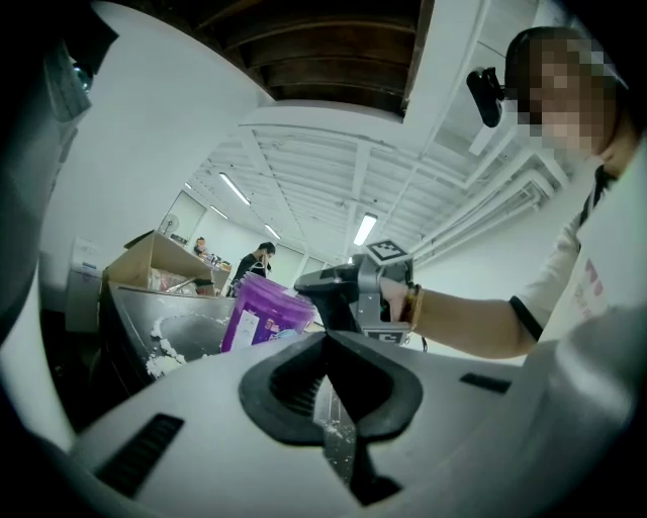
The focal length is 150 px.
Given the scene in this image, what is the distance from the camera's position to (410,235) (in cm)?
259.3

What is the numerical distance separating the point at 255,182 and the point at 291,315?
3.58m

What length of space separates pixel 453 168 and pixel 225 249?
5436 millimetres

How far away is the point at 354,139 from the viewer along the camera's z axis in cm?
117.8

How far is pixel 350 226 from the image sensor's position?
293.3cm

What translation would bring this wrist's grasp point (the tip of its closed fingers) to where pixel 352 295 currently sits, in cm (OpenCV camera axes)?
(3.2, 0.2, 10.5)

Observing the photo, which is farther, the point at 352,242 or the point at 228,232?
the point at 228,232

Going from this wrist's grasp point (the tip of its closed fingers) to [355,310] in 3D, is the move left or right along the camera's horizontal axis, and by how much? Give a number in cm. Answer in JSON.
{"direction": "right", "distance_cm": 3.2}

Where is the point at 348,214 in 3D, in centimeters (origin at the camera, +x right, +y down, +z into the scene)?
(42.2, -76.3, 266.2)

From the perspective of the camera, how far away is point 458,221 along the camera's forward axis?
1395 millimetres

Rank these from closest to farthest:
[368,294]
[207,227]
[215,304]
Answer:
[368,294]
[215,304]
[207,227]

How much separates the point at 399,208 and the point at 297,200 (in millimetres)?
2099

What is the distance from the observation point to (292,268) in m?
4.74

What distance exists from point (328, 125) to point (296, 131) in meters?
0.37

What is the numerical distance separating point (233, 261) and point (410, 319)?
5097mm

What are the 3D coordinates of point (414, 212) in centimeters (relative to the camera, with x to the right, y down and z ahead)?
(134.9, -66.6, 204.2)

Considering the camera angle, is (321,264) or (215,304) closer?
(215,304)

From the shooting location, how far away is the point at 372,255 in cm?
22.5

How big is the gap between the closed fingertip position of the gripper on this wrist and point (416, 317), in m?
0.13

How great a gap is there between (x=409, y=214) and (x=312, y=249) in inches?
137.95

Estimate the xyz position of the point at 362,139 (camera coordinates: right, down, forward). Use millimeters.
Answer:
(337, -1062, 1146)

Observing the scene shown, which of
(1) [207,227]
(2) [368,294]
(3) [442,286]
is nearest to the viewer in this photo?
(2) [368,294]

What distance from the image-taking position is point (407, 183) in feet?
4.56

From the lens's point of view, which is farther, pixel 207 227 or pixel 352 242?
pixel 207 227

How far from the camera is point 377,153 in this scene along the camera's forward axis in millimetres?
1473

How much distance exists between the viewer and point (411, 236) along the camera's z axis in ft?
8.56

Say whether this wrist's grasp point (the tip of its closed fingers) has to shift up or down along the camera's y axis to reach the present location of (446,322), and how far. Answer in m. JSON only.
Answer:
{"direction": "down", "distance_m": 0.026}
